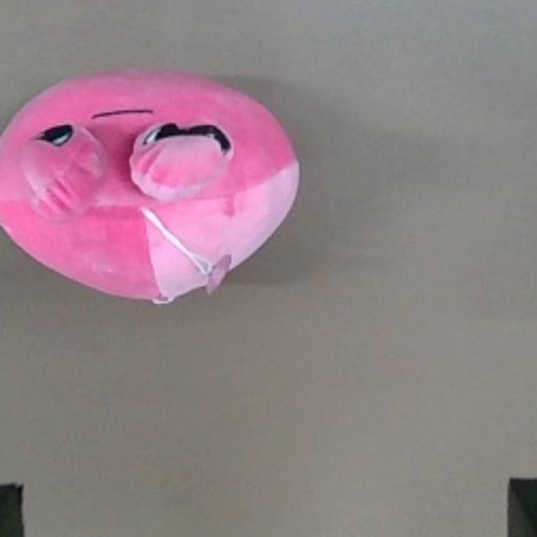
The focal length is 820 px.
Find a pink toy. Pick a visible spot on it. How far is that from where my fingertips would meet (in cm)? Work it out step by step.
Where the fingertips would meet: pixel (267, 495), depth ~ 16.4 cm
Pink toy: pixel (139, 181), depth ~ 41.3 cm
Ahead = object depth - fingertip depth = 41.3 - 16.4 = 24.9 cm
Right of the fingertips ~ -8.1 cm
Down from the fingertips ~ -6.7 cm
Distance = sqrt(ahead**2 + right**2 + down**2) = sqrt(24.9**2 + (-8.1)**2 + (-6.7)**2) = 27.0 cm
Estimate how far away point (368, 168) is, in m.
0.600
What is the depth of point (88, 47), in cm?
58.0
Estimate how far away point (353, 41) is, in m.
0.580
